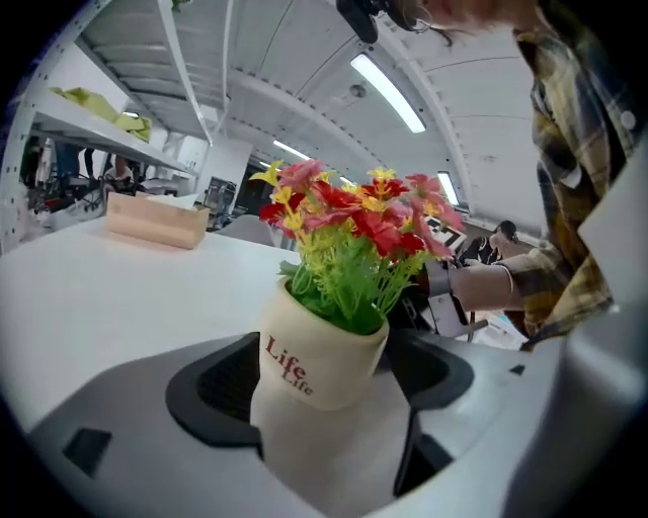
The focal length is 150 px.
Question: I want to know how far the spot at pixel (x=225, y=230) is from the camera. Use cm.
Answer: 95.5cm

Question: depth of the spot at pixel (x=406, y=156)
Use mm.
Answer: 2581mm

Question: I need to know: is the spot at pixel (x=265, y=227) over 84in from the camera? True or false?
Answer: false

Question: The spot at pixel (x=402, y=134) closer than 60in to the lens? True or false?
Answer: false

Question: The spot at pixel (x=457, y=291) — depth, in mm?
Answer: 152mm

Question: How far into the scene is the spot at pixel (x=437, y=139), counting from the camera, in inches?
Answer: 67.5in

